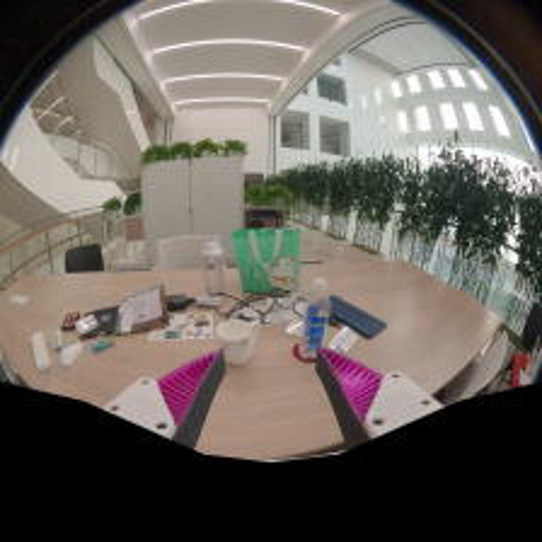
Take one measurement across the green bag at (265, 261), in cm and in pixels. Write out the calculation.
Real size ~ 24.2 cm
Opposite edges: (238, 261), (298, 261)
Apparent size = 298 - 238 = 60 px
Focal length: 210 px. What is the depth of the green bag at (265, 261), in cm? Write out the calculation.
Depth = focal length * real size / apparent size = 210 * 24.2 / 60 = 84.7 cm
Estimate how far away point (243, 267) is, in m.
0.852
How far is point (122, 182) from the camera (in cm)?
468.1
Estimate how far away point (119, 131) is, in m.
3.533
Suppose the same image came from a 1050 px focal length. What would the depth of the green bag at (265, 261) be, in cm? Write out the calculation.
Depth = focal length * real size / apparent size = 1050 * 24.2 / 60 = 423.5 cm
